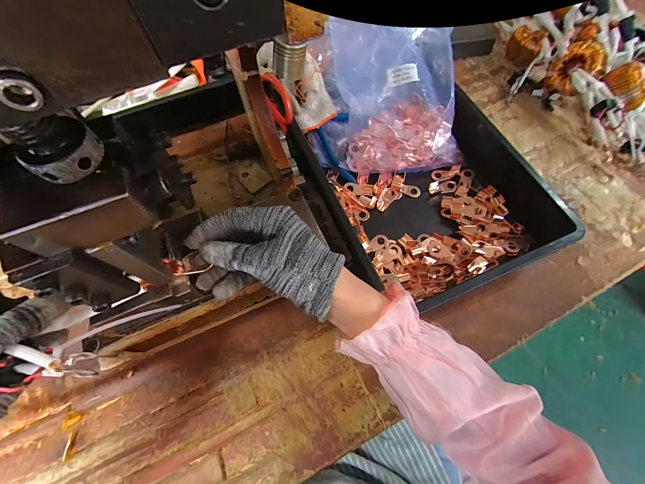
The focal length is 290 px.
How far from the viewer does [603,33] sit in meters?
0.451

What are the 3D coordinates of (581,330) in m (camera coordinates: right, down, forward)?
(0.875, 0.299, 0.983)

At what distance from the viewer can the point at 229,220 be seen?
23.9 cm

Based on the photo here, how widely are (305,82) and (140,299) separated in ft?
1.064

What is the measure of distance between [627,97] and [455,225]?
0.330m

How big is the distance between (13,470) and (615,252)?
0.739 m

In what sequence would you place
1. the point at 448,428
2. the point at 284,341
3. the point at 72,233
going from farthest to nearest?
the point at 284,341 > the point at 448,428 > the point at 72,233

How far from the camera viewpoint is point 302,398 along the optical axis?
320 millimetres

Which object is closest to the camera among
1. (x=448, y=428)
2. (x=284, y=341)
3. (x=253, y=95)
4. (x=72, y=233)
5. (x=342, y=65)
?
(x=72, y=233)

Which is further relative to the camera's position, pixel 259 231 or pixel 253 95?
pixel 253 95

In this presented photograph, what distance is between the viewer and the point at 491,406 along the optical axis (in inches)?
8.11

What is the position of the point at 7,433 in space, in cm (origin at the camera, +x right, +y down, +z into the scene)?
(-33.2, 20.2, 30.7)

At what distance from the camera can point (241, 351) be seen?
0.341 m

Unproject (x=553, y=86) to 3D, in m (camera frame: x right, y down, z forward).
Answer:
(0.365, -0.245, 0.459)

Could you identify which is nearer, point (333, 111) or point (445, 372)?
point (445, 372)

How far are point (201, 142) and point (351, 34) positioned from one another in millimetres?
281

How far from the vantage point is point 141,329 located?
0.270 m

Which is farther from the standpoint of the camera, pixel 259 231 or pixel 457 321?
pixel 457 321

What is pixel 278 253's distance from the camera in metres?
0.218

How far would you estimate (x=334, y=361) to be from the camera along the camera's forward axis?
0.334 m

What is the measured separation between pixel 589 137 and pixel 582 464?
1.556 ft

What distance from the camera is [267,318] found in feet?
1.162

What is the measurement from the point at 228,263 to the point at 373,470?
1.240 feet
